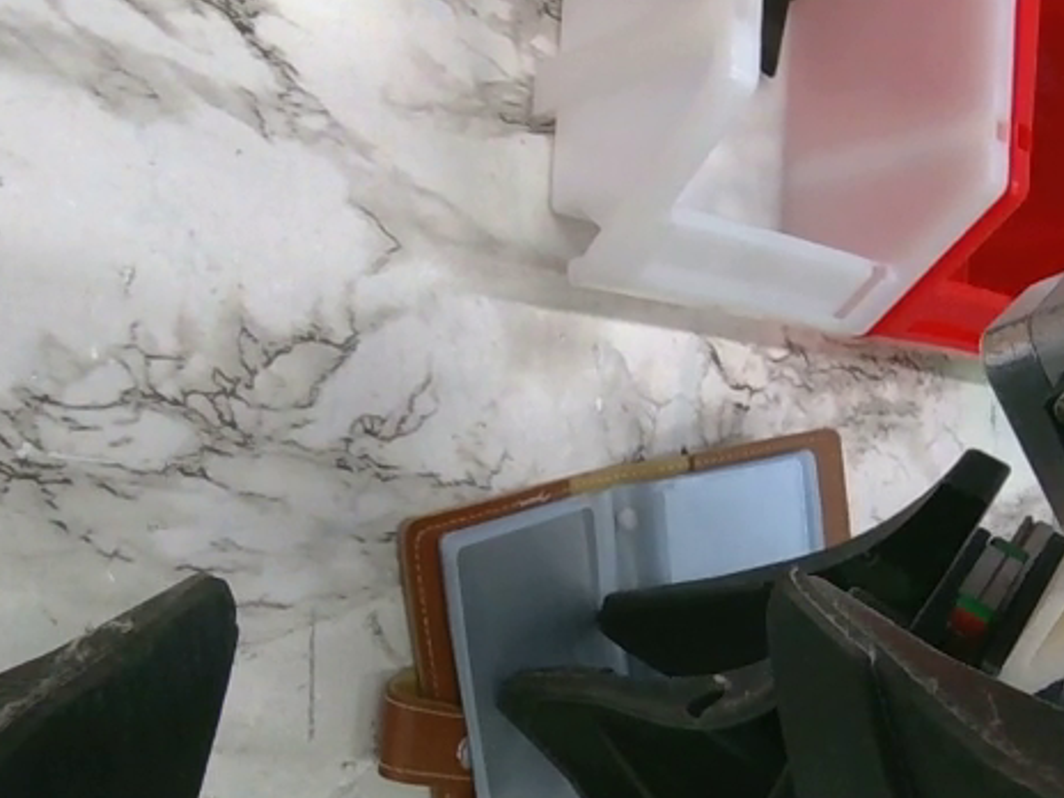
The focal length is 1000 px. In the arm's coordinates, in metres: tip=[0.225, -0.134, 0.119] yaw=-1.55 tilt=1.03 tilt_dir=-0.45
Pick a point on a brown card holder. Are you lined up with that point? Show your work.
Brown card holder: pixel (425, 734)
Where the gripper would land, going straight down: (240, 553)
Gap right in the image ~ 0.046 m
Gap up in the image ~ -0.049 m
Image right, in the arm's axes = (cos(yaw), sin(yaw)) = (cos(-1.55), sin(-1.55)) = (0.021, -1.000)
Image up, in the arm's axes = (-sin(yaw), cos(yaw)) = (1.000, 0.021)
Move = gap right * image right + gap up * image up = 0.046 * (0.021, -1.000) + (-0.049) * (1.000, 0.021) = (-0.048, -0.047) m
Goal = tip + move = (0.225, -0.134) + (-0.048, -0.047) = (0.177, -0.181) m
Distance to move = sqrt((-0.048)**2 + (-0.047)**2) = 0.067 m
Lined up (within 0.02 m)? 0.067 >= 0.02, so no
